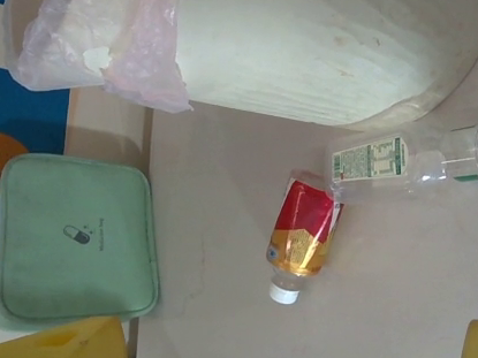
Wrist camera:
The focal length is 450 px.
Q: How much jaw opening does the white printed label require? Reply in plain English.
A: In reality, the white printed label is 0.028 metres wide.
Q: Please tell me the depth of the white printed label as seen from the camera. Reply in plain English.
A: The estimated depth of the white printed label from the camera is 0.355 metres.
